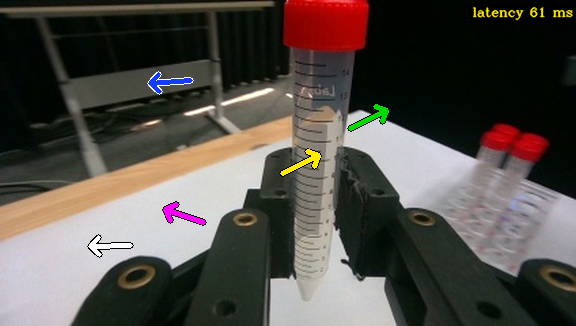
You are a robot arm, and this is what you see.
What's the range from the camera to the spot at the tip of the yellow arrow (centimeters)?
About 7.7cm
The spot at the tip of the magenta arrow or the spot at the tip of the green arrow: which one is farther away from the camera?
The spot at the tip of the green arrow
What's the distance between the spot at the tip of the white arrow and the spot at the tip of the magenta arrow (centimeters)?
About 8.2cm
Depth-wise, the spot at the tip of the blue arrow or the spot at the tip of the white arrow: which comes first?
The spot at the tip of the white arrow
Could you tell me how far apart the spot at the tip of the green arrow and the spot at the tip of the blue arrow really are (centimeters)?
About 127.8cm
